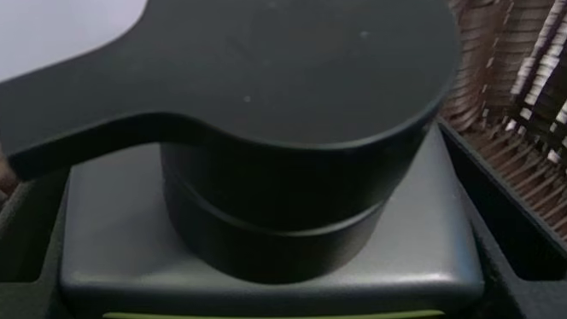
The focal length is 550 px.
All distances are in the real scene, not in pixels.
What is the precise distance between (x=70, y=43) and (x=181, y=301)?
0.337 feet

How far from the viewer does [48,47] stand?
0.15 meters

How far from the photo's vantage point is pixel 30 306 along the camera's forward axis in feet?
0.25

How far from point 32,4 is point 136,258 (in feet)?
0.30

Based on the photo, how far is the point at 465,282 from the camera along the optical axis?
8.9 centimetres

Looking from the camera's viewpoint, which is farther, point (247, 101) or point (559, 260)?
point (559, 260)

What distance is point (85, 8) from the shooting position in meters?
0.15

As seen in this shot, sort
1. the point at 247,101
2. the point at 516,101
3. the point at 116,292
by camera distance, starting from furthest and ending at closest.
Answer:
1. the point at 516,101
2. the point at 116,292
3. the point at 247,101

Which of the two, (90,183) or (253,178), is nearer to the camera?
(253,178)

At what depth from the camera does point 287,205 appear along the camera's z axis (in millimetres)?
65

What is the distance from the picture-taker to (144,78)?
0.06 meters

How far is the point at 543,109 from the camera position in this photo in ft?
0.89

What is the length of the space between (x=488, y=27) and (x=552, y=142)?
6.9 cm

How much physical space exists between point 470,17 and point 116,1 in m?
0.15

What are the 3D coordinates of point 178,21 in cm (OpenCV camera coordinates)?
(-1.3, -1.7, 6.5)

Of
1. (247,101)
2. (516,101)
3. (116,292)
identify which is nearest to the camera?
(247,101)

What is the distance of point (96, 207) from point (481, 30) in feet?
0.66

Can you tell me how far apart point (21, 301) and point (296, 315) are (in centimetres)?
4.1

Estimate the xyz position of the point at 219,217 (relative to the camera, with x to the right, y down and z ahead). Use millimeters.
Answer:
(-8, 7, 70)

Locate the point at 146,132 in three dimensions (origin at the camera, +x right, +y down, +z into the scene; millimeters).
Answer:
(-15, -3, 59)

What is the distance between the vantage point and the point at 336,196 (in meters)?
0.07

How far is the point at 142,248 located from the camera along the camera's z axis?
83 millimetres

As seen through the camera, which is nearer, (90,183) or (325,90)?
(325,90)
